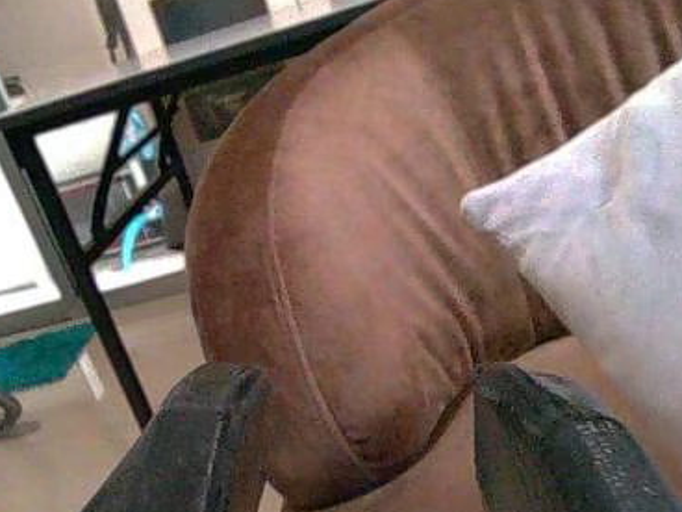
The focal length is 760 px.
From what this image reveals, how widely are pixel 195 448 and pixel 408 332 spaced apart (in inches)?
20.86

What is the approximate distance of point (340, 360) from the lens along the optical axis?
0.545 metres

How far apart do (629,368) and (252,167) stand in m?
0.368

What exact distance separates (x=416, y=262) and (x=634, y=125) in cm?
32.0

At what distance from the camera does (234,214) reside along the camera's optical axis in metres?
0.584

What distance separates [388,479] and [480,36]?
40.9cm

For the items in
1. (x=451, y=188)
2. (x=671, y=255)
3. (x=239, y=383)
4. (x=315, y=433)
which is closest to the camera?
(x=239, y=383)

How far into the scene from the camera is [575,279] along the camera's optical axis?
1.089ft

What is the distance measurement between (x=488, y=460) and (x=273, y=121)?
1.875ft

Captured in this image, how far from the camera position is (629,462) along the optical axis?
7.0 centimetres

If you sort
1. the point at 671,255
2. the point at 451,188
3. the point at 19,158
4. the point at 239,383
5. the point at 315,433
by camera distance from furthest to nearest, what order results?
the point at 19,158 > the point at 451,188 > the point at 315,433 > the point at 671,255 > the point at 239,383

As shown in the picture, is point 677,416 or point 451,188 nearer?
point 677,416

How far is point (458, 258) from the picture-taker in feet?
2.144

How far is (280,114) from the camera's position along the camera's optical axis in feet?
2.130

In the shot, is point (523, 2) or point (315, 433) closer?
point (315, 433)

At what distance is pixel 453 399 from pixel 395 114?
252mm

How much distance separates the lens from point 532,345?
0.708 metres

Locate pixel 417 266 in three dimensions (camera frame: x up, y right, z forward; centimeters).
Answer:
(-0.9, 6.3, 62.2)

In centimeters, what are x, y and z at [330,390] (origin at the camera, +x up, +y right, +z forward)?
(-9.8, -0.7, 54.0)

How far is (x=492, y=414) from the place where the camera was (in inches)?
3.64

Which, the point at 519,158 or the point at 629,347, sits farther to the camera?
the point at 519,158

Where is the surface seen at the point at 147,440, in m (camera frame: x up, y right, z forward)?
(-0.019, -0.020, 0.075)

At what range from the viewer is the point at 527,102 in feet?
2.277
